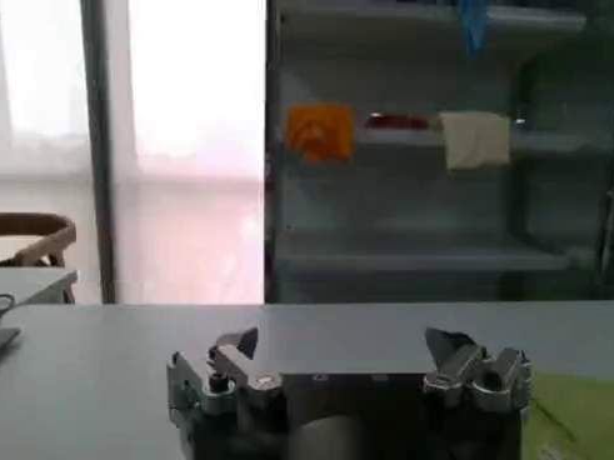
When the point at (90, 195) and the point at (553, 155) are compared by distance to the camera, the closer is the point at (553, 155).
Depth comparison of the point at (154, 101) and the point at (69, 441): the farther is the point at (154, 101).
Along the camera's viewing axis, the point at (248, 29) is 1.60 m out.
